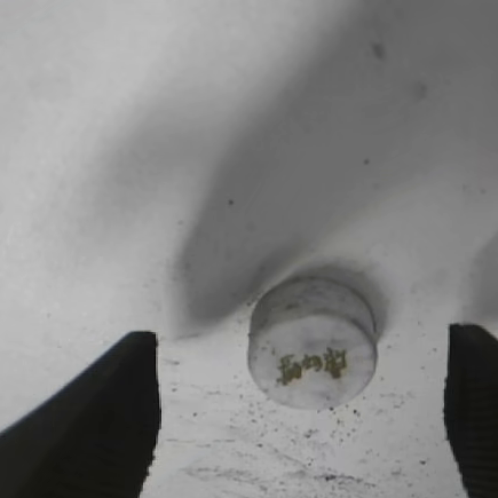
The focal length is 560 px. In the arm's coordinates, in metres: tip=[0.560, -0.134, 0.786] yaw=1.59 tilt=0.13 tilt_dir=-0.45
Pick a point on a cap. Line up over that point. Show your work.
Cap: at (311, 342)
Going straight down, the gripper lands at: (305, 370)
Offset right in the image ≈ 0.001 m
Offset up in the image ≈ 0.007 m
Image right, in the arm's axes = (cos(yaw), sin(yaw)) = (cos(1.59), sin(1.59)) = (-0.019, 1.000)
Image up, in the arm's axes = (-sin(yaw), cos(yaw)) = (-1.000, -0.019)
Move = offset right * image right + offset up * image up = 0.001 * (-0.019, 1.000) + 0.007 * (-1.000, -0.019) = (-0.007, 0.001) m
Goal = tip + move = (0.560, -0.134) + (-0.007, 0.001) = (0.553, -0.133) m
Distance to move = sqrt((-0.007)^2 + 0.001^2) = 0.007 m
Lined up before the move (within 0.02 m)? 0.007 < 0.02, so yes
